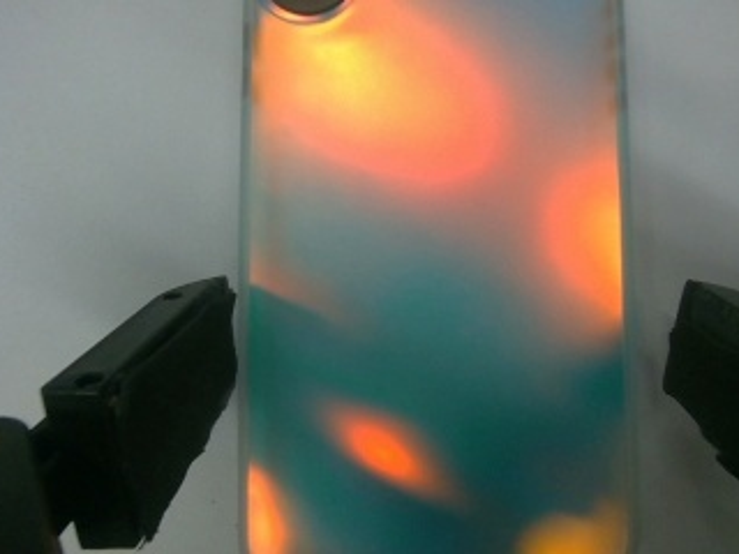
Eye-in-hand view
(1) Based on this photo, what's the distance between the point at (x=479, y=128) and the point at (x=114, y=63) (centimetres)? A rough figure will do.
Solution: 8 centimetres.
(2) Could you estimate how far the point at (x=416, y=504) is from the camera (centimetres)? A rough figure will do.
Solution: 9 centimetres.
(3) What's the straight distance from the point at (x=416, y=504) over to the point at (x=176, y=65) (centimetres)? A rough figure will do.
Solution: 10 centimetres.
(4) depth check: the point at (x=345, y=518) beyond the point at (x=176, y=65)? Answer yes or no.
Solution: No.
(5) Guess how far the point at (x=114, y=63) is from the lens. [centimetres] A rough figure will do.
Solution: 11 centimetres.
(6) Quick one: depth of the point at (x=479, y=128) (centimetres)? A rough figure will do.
Solution: 10 centimetres.
